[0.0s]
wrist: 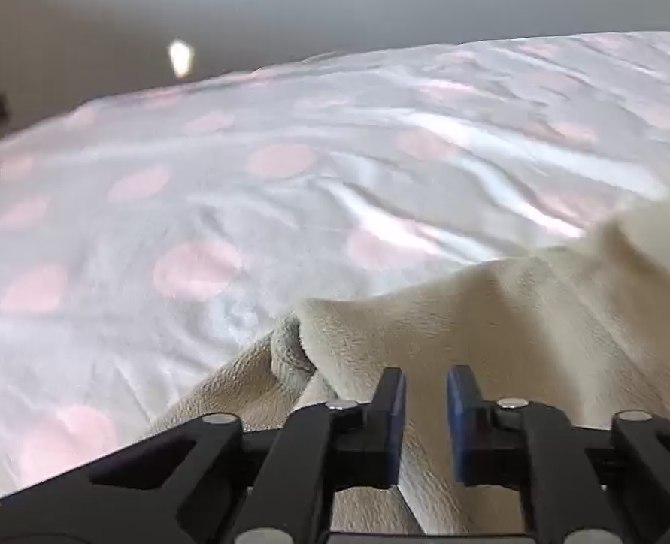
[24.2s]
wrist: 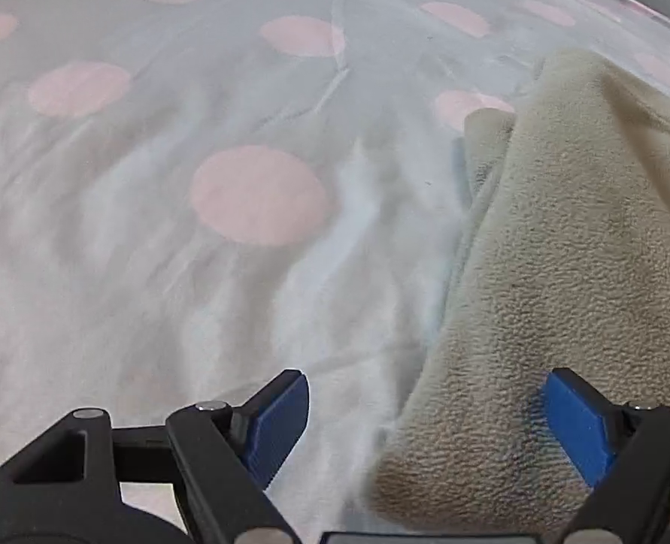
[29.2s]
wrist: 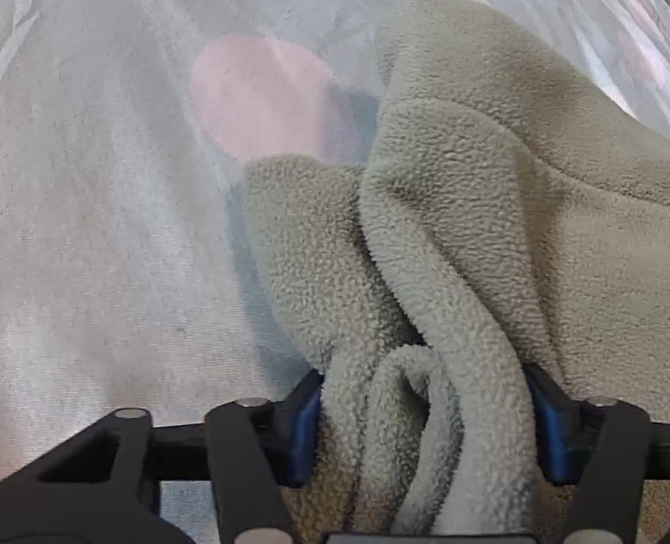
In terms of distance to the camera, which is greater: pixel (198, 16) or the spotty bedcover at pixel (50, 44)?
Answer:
pixel (198, 16)
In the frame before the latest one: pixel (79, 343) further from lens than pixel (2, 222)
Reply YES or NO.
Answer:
NO
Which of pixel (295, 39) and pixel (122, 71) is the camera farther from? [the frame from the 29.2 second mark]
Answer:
pixel (295, 39)
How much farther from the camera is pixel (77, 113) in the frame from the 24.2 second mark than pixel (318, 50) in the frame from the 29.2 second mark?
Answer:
8.4 centimetres
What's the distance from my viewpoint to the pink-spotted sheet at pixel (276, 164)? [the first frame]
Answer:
52.6 centimetres
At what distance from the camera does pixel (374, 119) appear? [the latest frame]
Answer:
21.4 centimetres
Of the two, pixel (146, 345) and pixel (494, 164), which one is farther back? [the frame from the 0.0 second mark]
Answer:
pixel (494, 164)
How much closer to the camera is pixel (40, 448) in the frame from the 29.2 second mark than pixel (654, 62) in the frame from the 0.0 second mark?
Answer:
57.6 centimetres
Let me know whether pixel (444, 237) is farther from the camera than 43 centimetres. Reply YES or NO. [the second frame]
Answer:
NO
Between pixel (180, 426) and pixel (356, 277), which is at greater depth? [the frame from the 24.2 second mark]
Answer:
pixel (356, 277)
